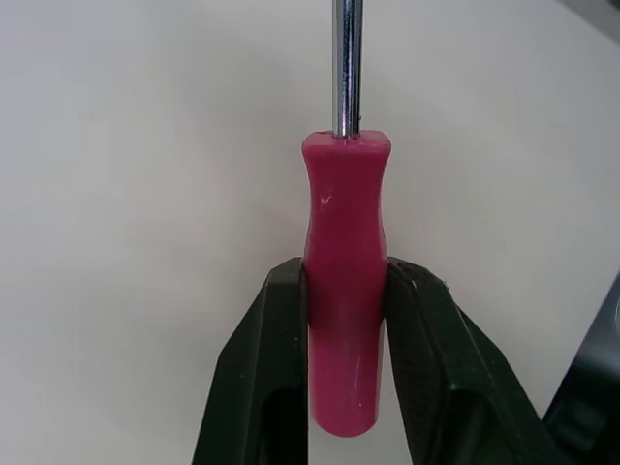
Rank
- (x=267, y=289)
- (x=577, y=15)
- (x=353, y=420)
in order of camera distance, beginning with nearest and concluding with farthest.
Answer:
(x=267, y=289), (x=353, y=420), (x=577, y=15)

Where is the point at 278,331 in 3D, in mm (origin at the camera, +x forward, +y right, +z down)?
(65, -6, 17)

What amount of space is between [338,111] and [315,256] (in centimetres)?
3.2

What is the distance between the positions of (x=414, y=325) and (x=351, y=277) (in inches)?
0.75

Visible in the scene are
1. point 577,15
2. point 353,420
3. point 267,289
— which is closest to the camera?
point 267,289

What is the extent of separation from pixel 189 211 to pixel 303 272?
6.1 cm

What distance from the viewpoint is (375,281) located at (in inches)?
3.40

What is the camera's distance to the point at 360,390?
0.318 ft

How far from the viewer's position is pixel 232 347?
0.066m

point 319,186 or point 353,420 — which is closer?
point 319,186

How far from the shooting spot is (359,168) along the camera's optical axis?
0.254 ft

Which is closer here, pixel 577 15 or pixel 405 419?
pixel 405 419

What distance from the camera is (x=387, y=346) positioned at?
0.409ft

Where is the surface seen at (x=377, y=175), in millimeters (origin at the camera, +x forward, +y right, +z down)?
(80, 14, -12)

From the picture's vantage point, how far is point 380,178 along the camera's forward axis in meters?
0.080

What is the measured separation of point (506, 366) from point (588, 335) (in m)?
0.140

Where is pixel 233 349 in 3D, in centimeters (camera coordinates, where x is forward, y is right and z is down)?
(6.6, -1.3, 2.0)

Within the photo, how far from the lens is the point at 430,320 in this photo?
0.067 metres

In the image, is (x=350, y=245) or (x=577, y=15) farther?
(x=577, y=15)

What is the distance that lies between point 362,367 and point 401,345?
0.019 meters

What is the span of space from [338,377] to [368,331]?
0.049 feet

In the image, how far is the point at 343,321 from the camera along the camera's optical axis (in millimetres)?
88

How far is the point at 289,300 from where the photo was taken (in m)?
0.072
